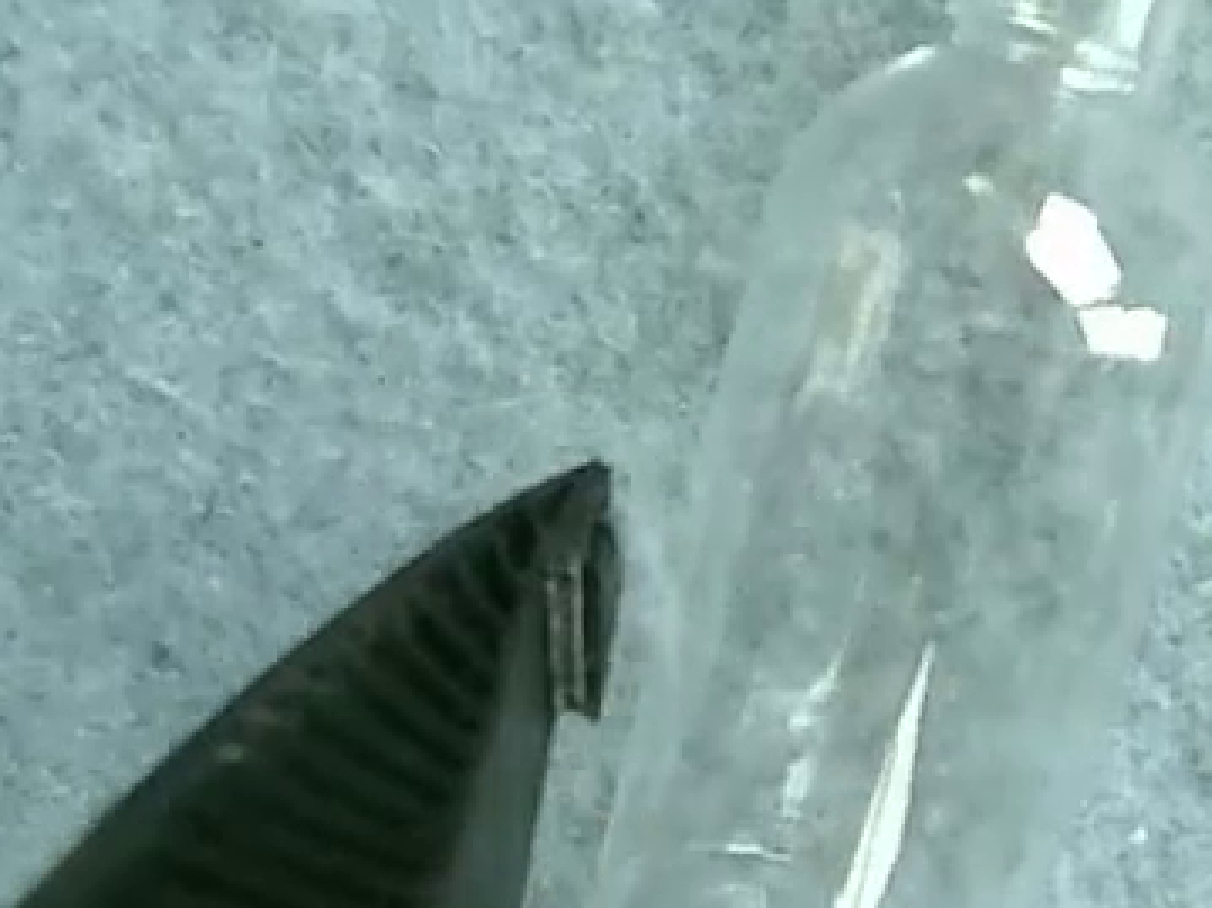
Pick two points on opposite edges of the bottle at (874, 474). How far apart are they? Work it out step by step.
Actual size ≈ 5.0 cm
Endpoints: (707, 430), (1163, 552)
Apparent size = √((1163 - 707)² + (552 - 430)²) = 472 px
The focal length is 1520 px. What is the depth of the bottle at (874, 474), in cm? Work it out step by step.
Distance = focal length · actual size / apparent size = 1520 · 5.0 / 472 = 16.1 cm
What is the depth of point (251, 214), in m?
0.148
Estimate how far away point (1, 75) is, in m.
0.144
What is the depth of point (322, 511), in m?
0.157
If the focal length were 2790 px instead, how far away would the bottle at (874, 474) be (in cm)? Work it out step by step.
Distance = focal length · actual size / apparent size = 2790 · 5.0 / 472 = 29.6 cm
